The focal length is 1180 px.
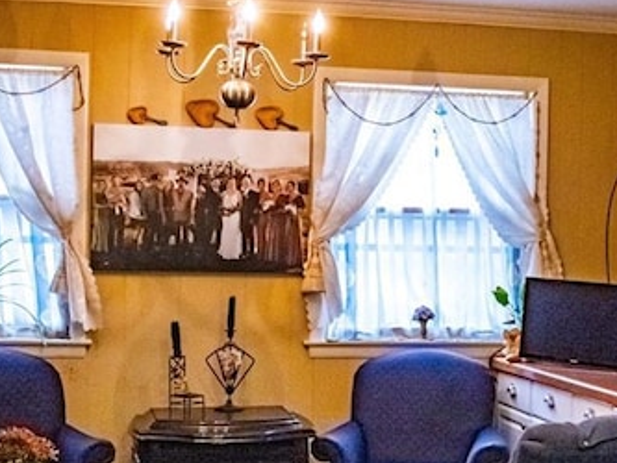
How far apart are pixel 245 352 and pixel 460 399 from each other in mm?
983

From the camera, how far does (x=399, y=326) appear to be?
547 cm

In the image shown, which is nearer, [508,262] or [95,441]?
[95,441]

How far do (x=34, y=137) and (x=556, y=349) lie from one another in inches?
95.3

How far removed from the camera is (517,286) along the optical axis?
5543 mm

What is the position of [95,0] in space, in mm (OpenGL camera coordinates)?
(-921, 1001, -5225)

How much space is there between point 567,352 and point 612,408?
0.83 m

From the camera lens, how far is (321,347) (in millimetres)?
5341

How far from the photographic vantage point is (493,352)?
5494mm

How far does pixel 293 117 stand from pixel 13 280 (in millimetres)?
1414

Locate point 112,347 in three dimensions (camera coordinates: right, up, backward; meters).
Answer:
(-0.85, -0.51, -5.23)

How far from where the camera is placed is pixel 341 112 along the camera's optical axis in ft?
17.7

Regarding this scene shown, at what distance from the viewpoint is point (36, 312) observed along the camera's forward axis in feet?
17.2

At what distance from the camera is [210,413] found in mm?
5051

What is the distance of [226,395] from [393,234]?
1060 mm

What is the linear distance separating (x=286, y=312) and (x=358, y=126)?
2.96 feet

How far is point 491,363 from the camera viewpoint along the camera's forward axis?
5.27 m

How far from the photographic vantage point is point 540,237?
18.1 feet

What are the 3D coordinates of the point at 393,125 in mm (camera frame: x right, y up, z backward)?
(391, 488, -5413)
